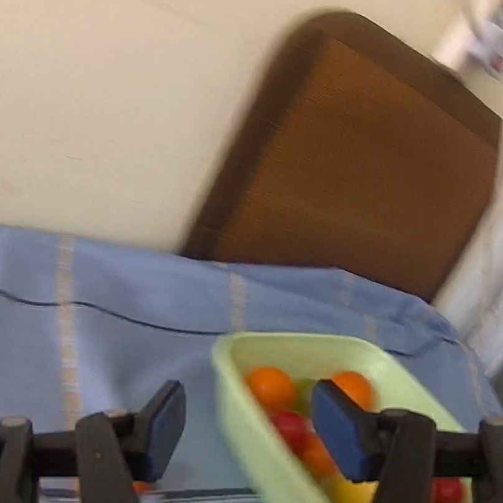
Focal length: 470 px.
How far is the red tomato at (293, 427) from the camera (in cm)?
31.3
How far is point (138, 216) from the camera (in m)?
0.439
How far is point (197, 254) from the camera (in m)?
0.468
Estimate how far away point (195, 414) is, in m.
0.303
